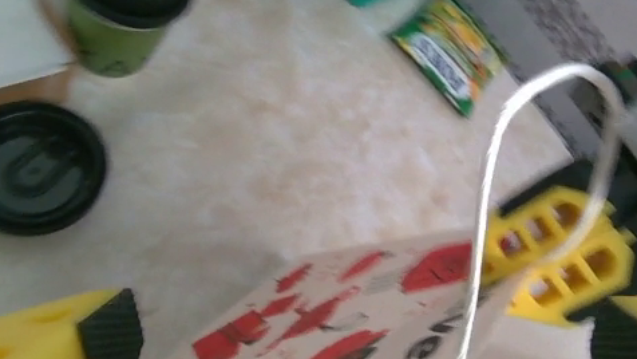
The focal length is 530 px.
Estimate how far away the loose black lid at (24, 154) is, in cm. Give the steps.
Real span ≈ 9.2 cm
Endpoints: (5, 105), (55, 230)
Span in pixels = sqrt((55 - 5)^2 + (230 - 105)^2) = 135 px
Depth = focal length * real span / span in pixels = 530 * 9.2 / 135 = 36.1 cm
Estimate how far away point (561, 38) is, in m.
0.779
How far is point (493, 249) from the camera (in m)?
0.202
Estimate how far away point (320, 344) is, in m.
0.242
